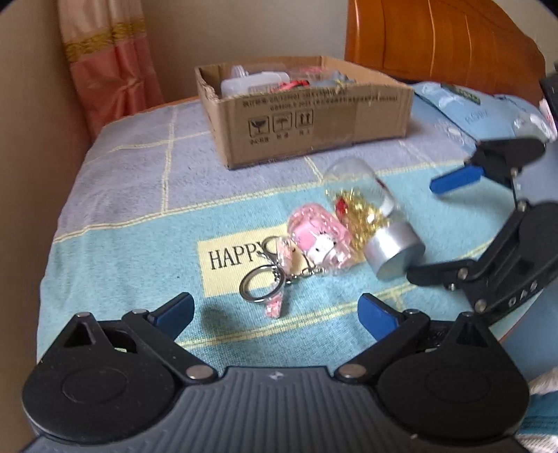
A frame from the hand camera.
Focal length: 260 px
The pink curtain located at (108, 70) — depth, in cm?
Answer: 45.8 centimetres
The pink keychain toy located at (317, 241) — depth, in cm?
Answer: 16.8 centimetres
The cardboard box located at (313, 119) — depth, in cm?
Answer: 24.8 centimetres
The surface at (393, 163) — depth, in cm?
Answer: 27.5 centimetres
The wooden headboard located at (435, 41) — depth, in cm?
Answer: 67.6 centimetres
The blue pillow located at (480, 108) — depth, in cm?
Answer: 59.3 centimetres
